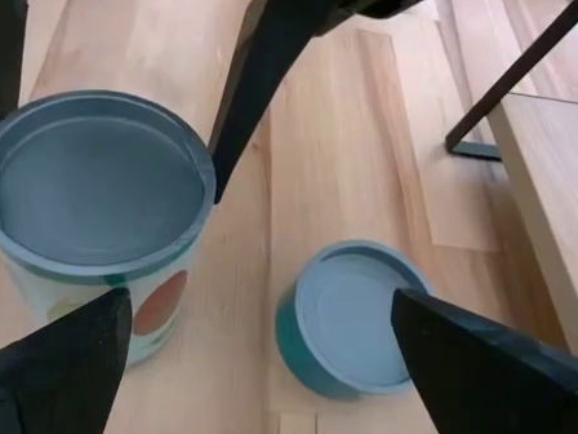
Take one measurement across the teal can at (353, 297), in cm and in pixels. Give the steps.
True span ≈ 6.9 cm
Edges: (333, 399), (365, 240)
Span in the image = √((365 - 333)² + (399 - 240)²) = 162 px
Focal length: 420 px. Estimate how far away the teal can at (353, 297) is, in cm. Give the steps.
Distance = focal length × true span / span in the image = 420 × 6.9 / 162 = 17.9 cm
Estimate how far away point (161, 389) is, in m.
0.17
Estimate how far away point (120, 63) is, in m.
0.26
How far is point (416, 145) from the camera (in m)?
0.27
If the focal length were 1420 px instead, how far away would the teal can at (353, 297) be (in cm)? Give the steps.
Distance = focal length × true span / span in the image = 1420 × 6.9 / 162 = 60.5 cm
